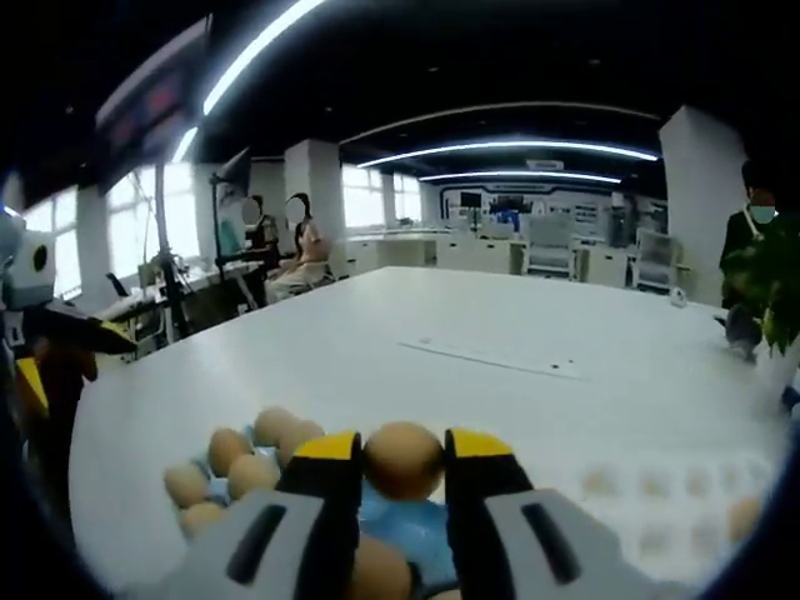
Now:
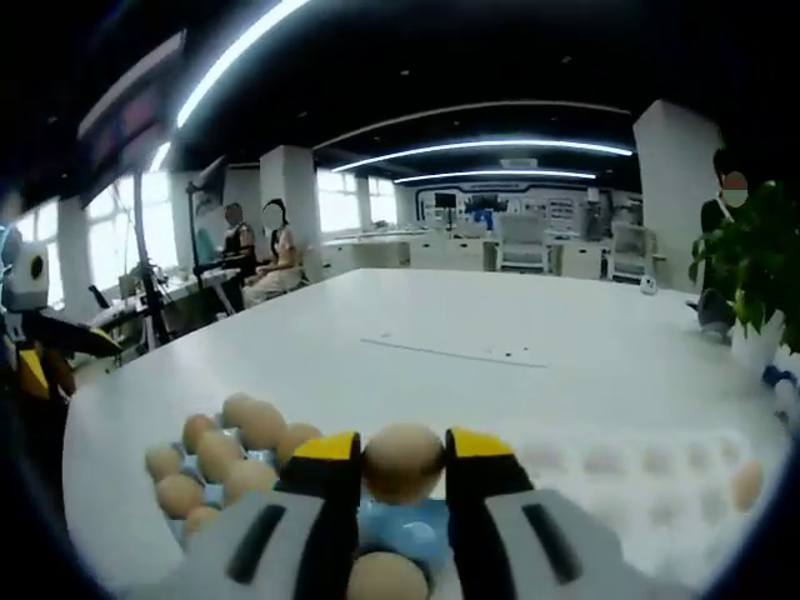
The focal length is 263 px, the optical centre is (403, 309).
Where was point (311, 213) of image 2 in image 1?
[336, 208]
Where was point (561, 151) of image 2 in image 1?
[587, 154]
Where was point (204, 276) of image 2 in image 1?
[226, 268]
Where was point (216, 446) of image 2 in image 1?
[252, 473]
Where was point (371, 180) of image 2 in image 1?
[396, 177]
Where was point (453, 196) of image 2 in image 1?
[478, 196]
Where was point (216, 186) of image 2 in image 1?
[241, 178]
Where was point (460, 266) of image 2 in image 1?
[486, 268]
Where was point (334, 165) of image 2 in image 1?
[359, 161]
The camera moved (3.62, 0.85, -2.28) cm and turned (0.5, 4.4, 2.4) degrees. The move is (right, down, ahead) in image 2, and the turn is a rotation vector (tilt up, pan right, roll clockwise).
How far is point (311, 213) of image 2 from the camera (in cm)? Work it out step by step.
Same point in image 1: (336, 208)
Lens distortion: too large to triangulate
Depth ≈ 416.9 cm
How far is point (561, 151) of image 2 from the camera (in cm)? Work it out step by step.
Same point in image 1: (587, 154)
Lens distortion: too large to triangulate
Depth ≈ 420.7 cm
